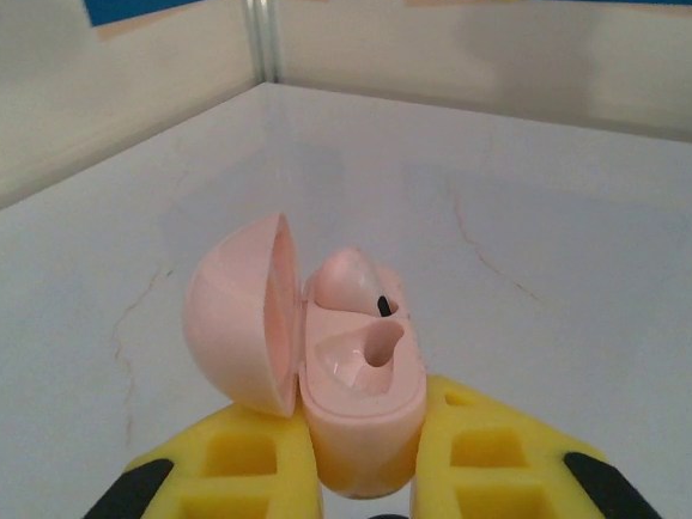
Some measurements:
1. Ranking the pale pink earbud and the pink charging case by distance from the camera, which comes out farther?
The pale pink earbud
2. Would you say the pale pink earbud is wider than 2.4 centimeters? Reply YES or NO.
NO
